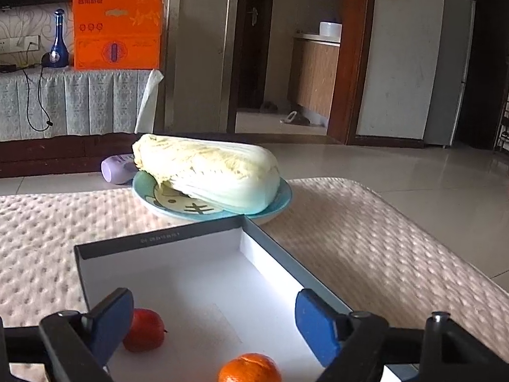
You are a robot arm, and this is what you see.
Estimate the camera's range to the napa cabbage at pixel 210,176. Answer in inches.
17in
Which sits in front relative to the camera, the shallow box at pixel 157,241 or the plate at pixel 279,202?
the shallow box
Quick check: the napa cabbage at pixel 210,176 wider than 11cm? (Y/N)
N
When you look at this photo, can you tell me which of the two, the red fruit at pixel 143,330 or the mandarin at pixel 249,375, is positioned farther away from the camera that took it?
the red fruit
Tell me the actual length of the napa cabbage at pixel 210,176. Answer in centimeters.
19cm
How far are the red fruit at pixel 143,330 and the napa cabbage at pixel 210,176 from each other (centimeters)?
23cm
